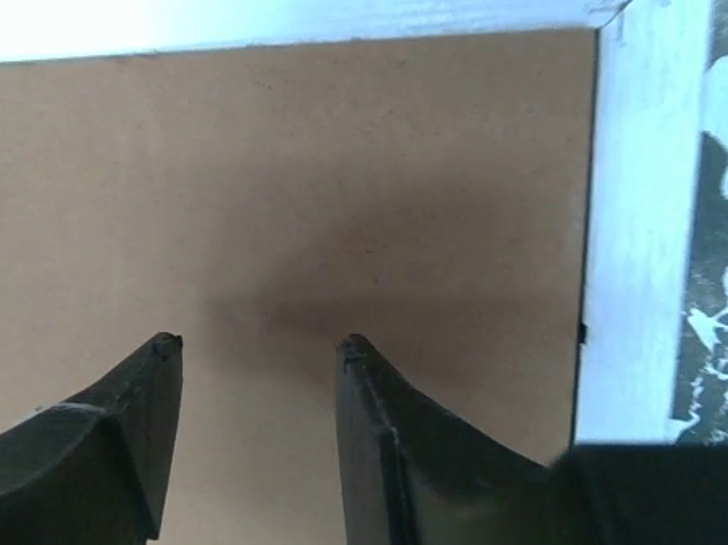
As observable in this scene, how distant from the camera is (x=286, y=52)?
0.15 meters

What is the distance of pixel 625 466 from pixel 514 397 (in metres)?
0.13

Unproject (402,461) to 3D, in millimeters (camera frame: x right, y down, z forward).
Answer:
(4, 21, 80)

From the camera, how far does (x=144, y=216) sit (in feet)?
0.56

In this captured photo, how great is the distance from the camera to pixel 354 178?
157 mm

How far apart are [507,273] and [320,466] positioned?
7.0 centimetres

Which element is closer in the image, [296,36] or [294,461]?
[296,36]

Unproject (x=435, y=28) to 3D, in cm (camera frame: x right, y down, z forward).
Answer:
(1.4, -5.0, 14.4)

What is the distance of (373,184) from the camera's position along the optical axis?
0.514 ft

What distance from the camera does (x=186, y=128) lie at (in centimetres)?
16.2

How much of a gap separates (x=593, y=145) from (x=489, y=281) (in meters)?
0.04

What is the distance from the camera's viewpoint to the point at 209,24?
15.1 centimetres

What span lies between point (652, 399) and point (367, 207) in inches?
2.83

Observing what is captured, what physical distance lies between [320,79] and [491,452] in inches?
3.77

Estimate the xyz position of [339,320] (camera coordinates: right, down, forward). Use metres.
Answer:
(-0.006, 0.011, 0.168)

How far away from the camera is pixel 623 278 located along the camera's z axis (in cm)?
14.9

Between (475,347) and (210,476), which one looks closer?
(475,347)

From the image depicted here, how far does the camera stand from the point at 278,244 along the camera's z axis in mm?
165

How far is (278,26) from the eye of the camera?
14.9 centimetres

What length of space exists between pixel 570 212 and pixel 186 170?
87 mm

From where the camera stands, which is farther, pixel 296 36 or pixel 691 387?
pixel 691 387

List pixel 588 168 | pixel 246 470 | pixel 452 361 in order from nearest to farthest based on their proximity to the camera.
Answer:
pixel 588 168, pixel 452 361, pixel 246 470

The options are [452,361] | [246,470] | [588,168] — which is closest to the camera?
[588,168]
